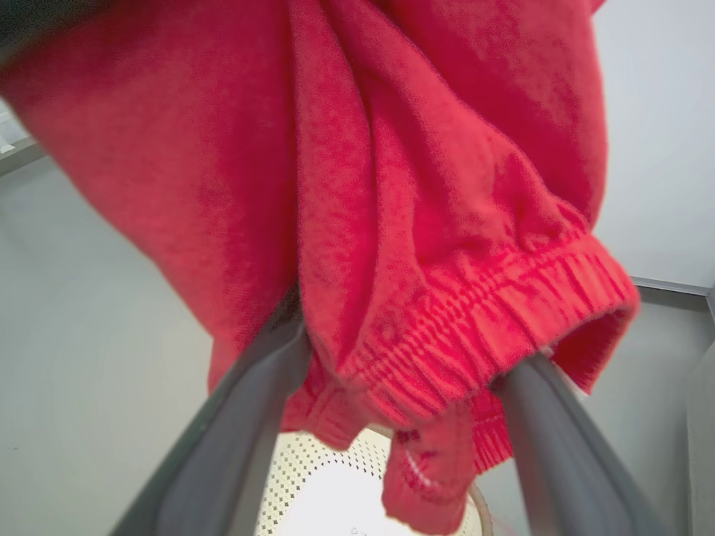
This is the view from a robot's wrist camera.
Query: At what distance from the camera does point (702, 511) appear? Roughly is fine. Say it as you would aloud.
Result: Thirty centimetres.
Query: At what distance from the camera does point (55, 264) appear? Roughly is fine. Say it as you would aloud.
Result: One hundred twenty centimetres.
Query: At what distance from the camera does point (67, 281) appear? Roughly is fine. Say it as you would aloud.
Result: One hundred eleven centimetres.
